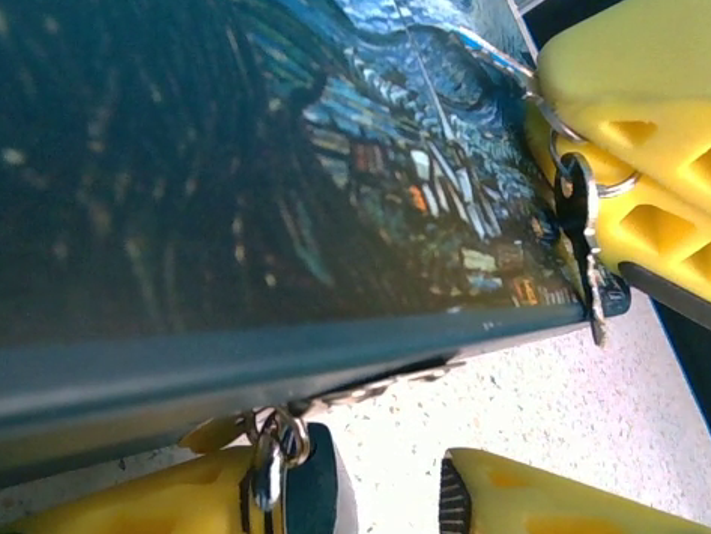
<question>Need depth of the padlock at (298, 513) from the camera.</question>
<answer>8.5 centimetres</answer>
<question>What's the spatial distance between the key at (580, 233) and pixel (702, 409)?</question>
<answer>59.6 centimetres</answer>
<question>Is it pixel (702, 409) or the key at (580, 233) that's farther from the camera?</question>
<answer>pixel (702, 409)</answer>
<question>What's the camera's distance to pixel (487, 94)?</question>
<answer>9.0 centimetres</answer>
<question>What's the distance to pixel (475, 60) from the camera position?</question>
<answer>9.2 centimetres</answer>
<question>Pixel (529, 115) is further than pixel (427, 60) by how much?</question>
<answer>2.1 centimetres</answer>
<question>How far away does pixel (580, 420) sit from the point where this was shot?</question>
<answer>28.4 centimetres</answer>
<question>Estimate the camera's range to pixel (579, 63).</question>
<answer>9.0 centimetres</answer>
